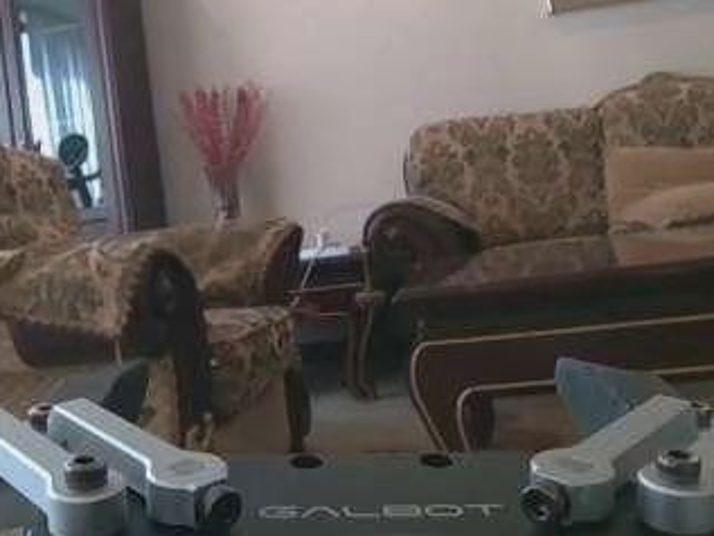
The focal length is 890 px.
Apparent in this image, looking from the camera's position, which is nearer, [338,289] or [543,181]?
[338,289]

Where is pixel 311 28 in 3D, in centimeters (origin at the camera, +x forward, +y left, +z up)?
(378.8, 19.7, 104.5)

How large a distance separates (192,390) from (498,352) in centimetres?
57.7

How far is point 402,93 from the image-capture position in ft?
12.326

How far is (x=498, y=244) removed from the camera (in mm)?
3368

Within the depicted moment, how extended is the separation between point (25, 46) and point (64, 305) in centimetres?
250.6

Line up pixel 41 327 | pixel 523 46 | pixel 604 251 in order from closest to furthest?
pixel 41 327 → pixel 604 251 → pixel 523 46

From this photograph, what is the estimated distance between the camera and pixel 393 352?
135.59 inches

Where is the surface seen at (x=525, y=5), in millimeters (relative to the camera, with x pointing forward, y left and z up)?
(3651, -703, 1093)

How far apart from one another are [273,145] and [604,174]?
1399mm

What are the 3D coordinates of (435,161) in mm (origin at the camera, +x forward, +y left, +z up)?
(3463, -304, 419)

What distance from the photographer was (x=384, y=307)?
9.578ft

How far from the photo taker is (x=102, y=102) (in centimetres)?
354.8

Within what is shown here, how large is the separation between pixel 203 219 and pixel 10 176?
1.637 metres

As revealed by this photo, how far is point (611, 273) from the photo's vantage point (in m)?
1.621

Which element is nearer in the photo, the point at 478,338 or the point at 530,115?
the point at 478,338

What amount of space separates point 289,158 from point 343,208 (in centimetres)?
32.5

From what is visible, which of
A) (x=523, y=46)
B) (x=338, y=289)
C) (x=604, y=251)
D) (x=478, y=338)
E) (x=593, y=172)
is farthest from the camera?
(x=523, y=46)

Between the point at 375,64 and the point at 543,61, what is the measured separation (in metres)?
0.704

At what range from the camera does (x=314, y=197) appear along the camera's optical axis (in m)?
3.847

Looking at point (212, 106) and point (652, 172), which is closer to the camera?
point (652, 172)

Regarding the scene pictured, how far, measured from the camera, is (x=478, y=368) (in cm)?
168.8

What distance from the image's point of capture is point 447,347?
1690mm
